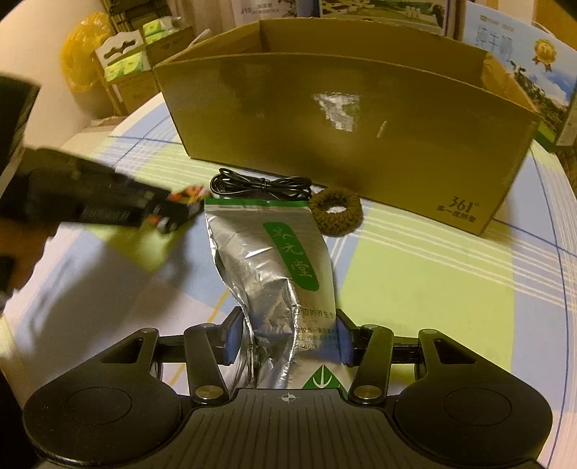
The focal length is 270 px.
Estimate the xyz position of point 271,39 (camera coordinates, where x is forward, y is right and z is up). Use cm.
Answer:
(31.8, -2.5, 31.9)

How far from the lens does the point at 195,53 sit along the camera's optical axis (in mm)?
237

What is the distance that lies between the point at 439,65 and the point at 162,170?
0.383 m

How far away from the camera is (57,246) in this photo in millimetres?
250

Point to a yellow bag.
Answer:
(78, 54)

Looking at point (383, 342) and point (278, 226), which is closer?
point (383, 342)

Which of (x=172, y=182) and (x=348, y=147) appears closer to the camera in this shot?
(x=348, y=147)

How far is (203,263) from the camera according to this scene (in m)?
0.215

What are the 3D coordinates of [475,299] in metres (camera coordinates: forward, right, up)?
(0.170, 0.145, -0.038)

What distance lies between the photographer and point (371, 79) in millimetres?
142

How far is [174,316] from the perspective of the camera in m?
0.188

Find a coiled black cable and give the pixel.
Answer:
(260, 186)

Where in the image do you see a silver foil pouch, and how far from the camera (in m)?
(274, 274), 0.123 m

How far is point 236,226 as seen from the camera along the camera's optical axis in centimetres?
14.9

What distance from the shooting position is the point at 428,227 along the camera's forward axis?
0.213 m

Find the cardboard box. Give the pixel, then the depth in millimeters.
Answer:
(343,119), 179 millimeters

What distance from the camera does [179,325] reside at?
18.3 centimetres

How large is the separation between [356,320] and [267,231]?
8.7 cm

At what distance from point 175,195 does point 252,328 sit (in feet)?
0.544

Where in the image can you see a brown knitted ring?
(337, 213)

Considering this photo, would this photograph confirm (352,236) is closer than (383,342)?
No

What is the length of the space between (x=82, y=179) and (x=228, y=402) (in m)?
0.169
